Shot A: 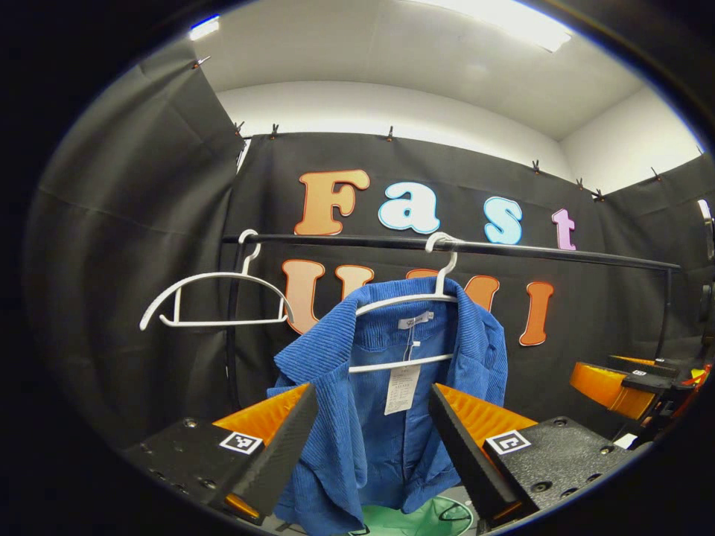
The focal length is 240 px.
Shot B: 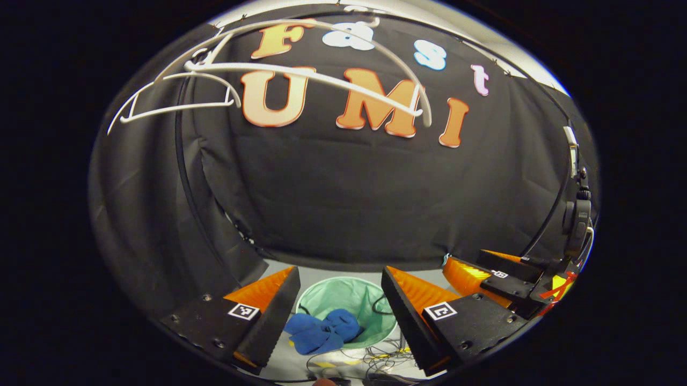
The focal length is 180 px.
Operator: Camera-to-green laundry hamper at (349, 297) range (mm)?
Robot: approximately 595 mm
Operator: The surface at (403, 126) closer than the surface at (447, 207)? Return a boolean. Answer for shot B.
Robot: true
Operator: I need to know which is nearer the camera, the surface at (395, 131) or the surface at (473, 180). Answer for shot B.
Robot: the surface at (395, 131)
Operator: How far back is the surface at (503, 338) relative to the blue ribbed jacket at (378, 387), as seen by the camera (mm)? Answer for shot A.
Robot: approximately 60 mm
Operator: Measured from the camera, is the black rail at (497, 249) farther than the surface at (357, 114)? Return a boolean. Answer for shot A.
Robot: false
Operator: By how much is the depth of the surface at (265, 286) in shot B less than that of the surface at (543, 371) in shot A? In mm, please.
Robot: 587 mm
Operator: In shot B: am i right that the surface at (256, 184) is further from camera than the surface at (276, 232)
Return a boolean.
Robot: false
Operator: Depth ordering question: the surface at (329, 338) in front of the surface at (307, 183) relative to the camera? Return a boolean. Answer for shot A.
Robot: true
